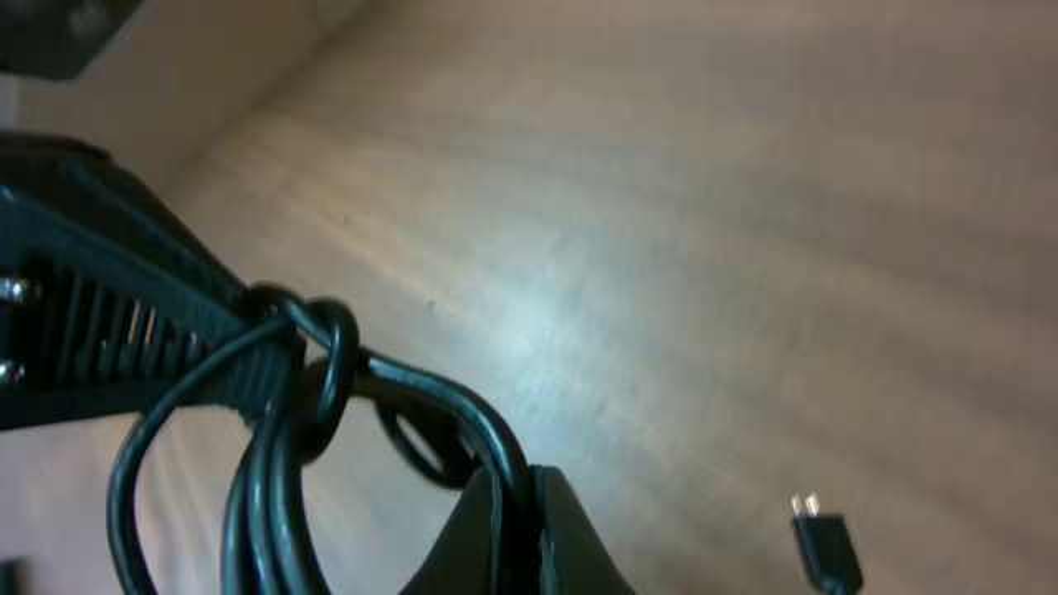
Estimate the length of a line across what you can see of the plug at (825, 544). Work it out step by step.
Real size ≈ 2.1 cm
Opposite edges: (801, 552), (848, 537)
Size in the image = √((848 − 801)² + (552 − 537)²) = 49 px
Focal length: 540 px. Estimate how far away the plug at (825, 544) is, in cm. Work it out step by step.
Depth = focal length × real size ÷ size in the image = 540 × 2.1 ÷ 49 = 23.1 cm
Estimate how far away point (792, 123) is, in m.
0.365
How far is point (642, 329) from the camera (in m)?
0.321
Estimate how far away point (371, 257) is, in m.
0.461
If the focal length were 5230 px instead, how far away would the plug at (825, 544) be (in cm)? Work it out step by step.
Depth = focal length × real size ÷ size in the image = 5230 × 2.1 ÷ 49 = 224.1 cm
